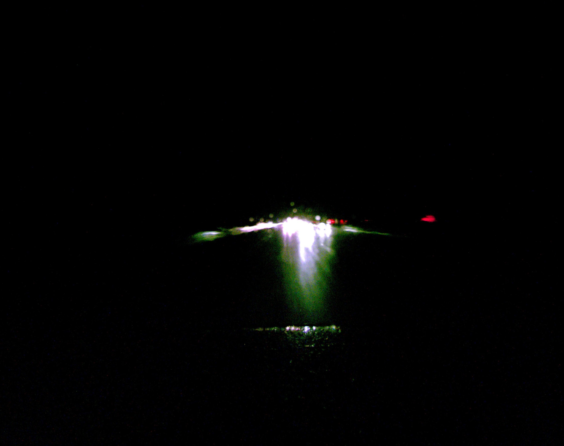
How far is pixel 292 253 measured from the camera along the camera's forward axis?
35.1 feet

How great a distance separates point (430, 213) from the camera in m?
52.9

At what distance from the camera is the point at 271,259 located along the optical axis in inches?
366

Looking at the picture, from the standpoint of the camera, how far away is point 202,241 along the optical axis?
1300 cm

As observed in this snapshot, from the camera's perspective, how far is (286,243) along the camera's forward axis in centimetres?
1547

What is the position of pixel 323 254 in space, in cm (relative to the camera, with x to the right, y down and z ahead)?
(202, 147, 987)

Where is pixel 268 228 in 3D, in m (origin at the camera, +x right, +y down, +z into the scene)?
(-3.81, 0.75, 51.70)

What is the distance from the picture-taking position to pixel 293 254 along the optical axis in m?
10.4

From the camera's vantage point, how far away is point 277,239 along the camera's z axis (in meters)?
19.0

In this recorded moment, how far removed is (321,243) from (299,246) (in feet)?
7.19

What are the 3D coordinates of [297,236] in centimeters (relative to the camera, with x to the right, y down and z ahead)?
(163, 127, 2282)

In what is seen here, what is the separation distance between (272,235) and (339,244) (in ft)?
38.6

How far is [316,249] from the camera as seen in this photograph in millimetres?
11984

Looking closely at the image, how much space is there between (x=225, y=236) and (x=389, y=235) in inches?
641

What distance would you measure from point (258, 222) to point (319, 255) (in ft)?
123

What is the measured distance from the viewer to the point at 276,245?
48.2 feet
